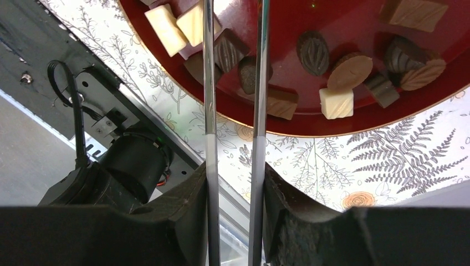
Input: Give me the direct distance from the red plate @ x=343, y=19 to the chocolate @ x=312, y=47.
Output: 3 cm
